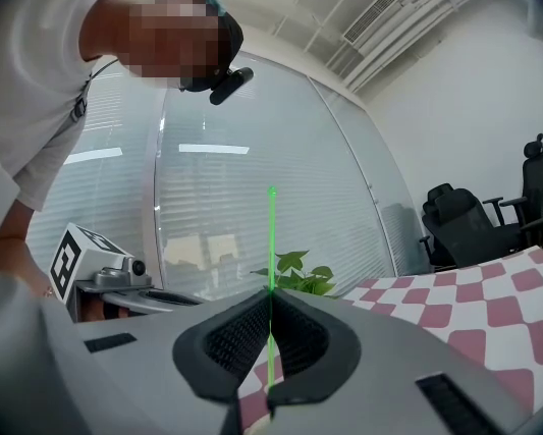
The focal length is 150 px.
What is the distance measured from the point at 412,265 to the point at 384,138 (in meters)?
1.567

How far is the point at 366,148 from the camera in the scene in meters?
1.066

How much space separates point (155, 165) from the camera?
1.219ft

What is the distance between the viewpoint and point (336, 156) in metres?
0.793

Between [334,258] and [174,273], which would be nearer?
[174,273]

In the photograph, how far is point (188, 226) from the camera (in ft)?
1.228

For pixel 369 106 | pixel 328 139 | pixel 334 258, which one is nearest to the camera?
pixel 334 258

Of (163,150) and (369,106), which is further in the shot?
(369,106)

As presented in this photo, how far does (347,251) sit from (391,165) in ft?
4.371

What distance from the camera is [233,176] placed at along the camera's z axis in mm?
474

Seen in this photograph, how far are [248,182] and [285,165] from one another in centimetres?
18.9

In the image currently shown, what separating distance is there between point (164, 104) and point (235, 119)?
284 millimetres

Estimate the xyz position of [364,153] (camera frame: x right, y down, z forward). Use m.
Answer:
(0.701, -0.484, 1.008)

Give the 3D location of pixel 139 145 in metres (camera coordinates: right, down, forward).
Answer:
(-0.406, -0.217, 0.361)

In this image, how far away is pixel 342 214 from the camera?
0.664m

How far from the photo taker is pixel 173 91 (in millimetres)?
459

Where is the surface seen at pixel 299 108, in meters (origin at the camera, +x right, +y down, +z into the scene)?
(0.161, -0.648, 0.793)

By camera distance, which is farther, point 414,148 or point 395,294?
point 414,148

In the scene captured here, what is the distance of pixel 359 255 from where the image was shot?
2.109 feet

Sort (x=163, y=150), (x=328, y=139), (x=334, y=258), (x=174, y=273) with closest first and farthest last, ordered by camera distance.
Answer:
1. (x=174, y=273)
2. (x=163, y=150)
3. (x=334, y=258)
4. (x=328, y=139)

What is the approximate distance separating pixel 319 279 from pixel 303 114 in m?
0.878

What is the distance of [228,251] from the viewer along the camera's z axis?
0.401m

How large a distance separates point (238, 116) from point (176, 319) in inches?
27.11
